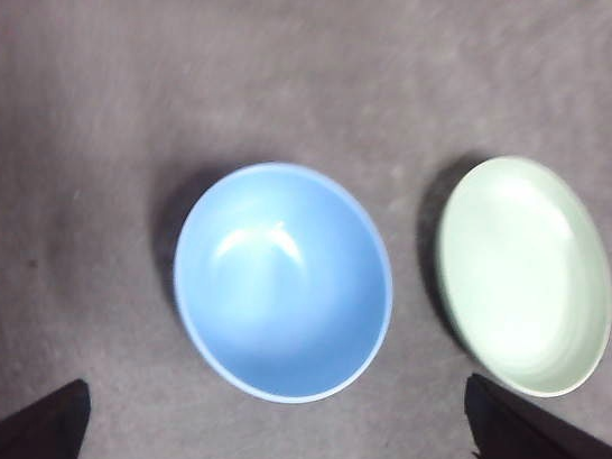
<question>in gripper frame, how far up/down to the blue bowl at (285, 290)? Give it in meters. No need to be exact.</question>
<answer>Down by 0.06 m.</answer>
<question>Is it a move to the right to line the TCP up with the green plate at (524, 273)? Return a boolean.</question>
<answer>True</answer>
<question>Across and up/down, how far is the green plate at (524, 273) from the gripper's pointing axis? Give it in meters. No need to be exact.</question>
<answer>Right by 0.21 m, down by 0.09 m.</answer>
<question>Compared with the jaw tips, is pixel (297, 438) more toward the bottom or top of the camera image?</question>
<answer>Bottom.</answer>
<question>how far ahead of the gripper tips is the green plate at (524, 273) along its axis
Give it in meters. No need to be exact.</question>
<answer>0.31 m.</answer>
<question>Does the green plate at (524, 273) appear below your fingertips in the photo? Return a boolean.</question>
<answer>False.</answer>
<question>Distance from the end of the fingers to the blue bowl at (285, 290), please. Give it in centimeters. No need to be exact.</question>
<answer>22 cm.</answer>
